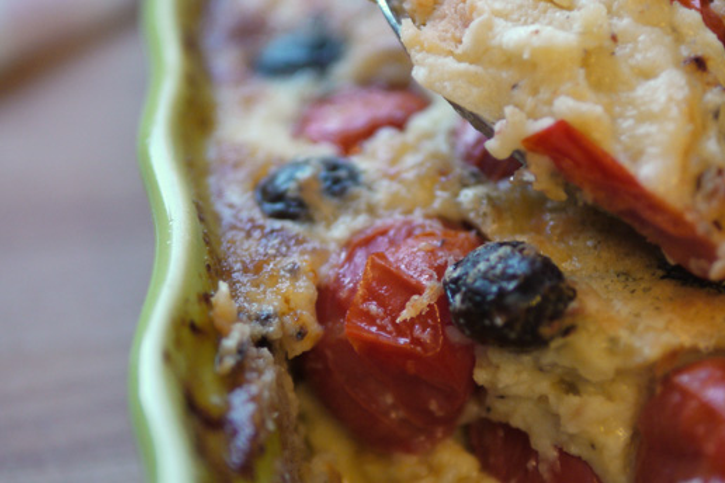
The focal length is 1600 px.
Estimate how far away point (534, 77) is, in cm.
20.8
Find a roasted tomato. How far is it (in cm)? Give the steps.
Pixel: (392, 336)
Endpoints: (387, 448), (401, 218)
Apparent size = √((401 - 387)² + (448 - 218)²) = 230 px
Actual size ≈ 3.1 cm
Depth = focal length · actual size / apparent size = 1600 · 3.1 / 230 = 21.6 cm
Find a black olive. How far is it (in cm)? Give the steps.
Pixel: (507, 295)
Endpoints: (443, 281), (566, 309)
Apparent size = √((566 - 443)² + (309 - 281)²) = 126 px
Actual size ≈ 1.6 cm
Depth = focal length · actual size / apparent size = 1600 · 1.6 / 126 = 20.3 cm
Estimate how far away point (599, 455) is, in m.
0.212
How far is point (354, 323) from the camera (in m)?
0.215
